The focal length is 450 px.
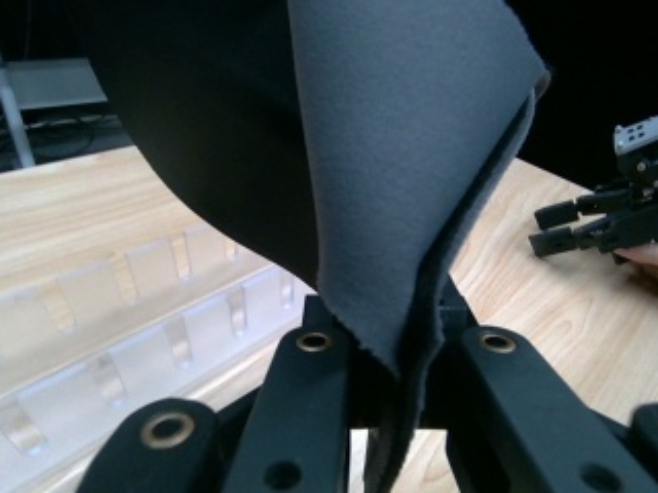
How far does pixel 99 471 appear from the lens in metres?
0.052

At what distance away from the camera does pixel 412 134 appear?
0.232 ft

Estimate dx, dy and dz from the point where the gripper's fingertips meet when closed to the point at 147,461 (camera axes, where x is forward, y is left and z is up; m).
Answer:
(-0.060, 0.033, -0.018)

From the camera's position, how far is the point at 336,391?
6.5 cm

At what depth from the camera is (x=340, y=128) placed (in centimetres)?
7.0

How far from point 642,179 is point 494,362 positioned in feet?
1.465

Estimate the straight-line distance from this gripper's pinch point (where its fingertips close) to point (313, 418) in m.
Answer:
0.057

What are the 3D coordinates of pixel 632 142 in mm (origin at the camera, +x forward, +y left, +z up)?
(413, -286, 98)

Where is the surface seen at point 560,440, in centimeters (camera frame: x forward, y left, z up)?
(5.4, -2.8, -2.4)

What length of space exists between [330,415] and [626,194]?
1.574 feet

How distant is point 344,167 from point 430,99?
0.057 feet

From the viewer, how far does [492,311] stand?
1.387ft

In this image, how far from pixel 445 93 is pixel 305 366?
0.049 metres

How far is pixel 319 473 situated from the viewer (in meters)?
0.050

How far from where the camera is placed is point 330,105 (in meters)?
0.069

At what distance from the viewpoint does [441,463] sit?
0.289 m

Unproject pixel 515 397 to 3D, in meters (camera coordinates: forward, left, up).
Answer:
(0.062, -0.026, -0.021)

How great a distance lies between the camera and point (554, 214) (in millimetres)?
492

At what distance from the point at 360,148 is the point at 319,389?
37 millimetres
